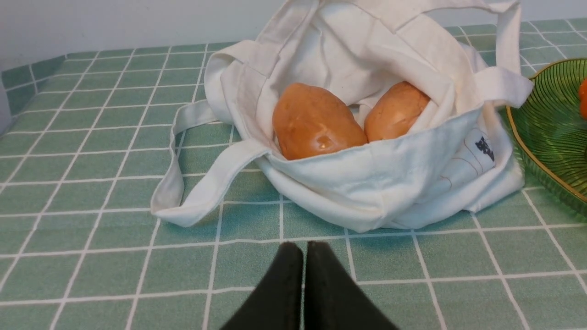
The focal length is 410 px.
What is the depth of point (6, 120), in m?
0.426
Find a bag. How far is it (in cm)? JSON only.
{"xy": [390, 183], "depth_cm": 25.1}
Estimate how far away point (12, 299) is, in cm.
27.0
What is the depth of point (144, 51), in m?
0.539
